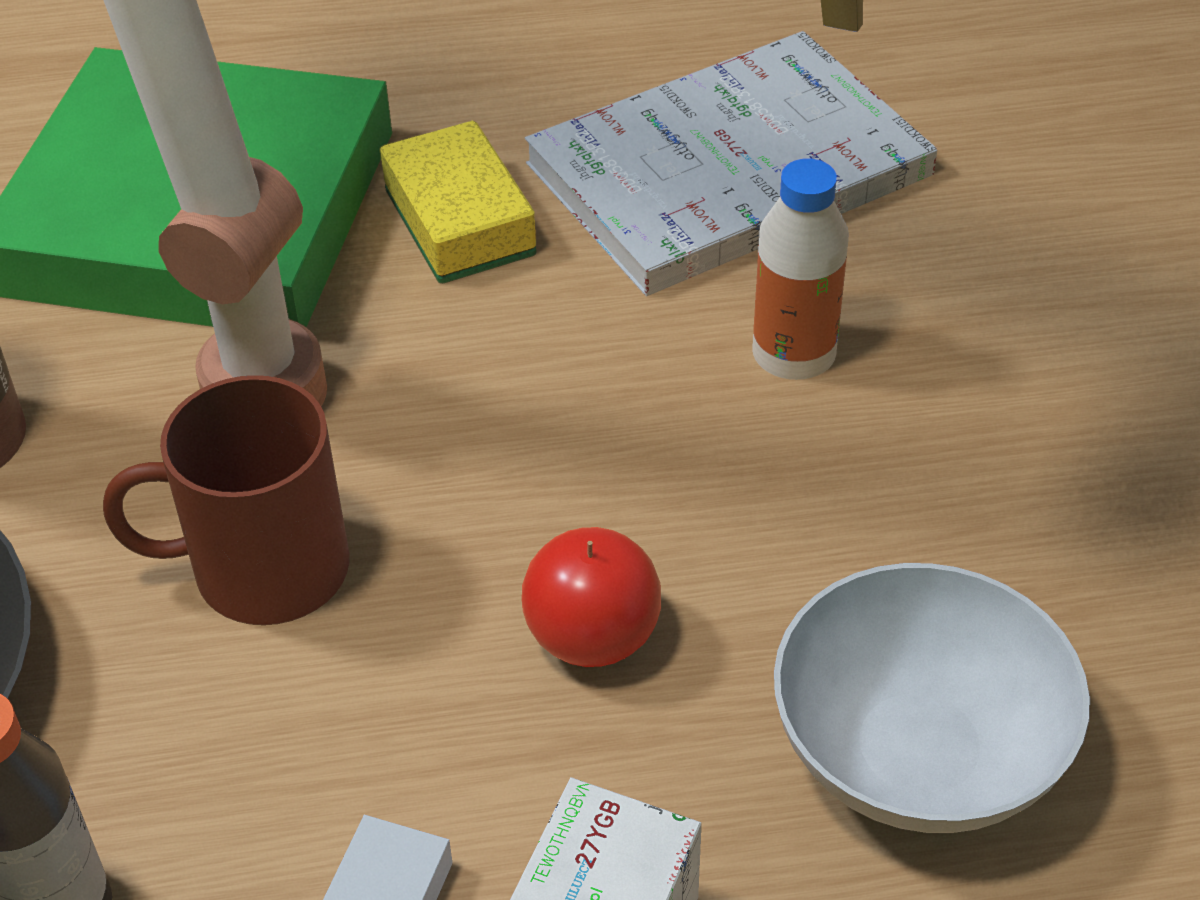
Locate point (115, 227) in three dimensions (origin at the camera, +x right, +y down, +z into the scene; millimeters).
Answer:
(-291, -134, 1158)

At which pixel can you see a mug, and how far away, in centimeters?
(253, 533), 95.5 centimeters

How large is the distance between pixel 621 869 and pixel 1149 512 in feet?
1.290

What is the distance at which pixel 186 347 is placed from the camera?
3.776 feet

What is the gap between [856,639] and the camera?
972mm

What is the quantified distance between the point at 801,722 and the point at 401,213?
46.0 centimetres

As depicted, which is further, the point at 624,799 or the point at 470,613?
the point at 470,613

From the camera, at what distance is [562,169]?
1.224 metres

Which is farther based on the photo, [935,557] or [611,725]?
[935,557]

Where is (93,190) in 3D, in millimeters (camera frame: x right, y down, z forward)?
(-310, -159, 1182)

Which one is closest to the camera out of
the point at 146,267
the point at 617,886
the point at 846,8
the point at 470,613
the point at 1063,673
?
the point at 846,8

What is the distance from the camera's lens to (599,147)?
1238mm

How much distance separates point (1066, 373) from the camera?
44.31 inches

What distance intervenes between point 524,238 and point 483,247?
0.027 meters

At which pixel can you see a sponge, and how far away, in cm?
[458,201], 118.1 cm

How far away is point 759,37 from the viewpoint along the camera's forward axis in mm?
1351

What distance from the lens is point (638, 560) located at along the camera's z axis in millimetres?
961

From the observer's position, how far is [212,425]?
1.001 meters

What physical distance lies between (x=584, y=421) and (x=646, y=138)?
0.767 feet
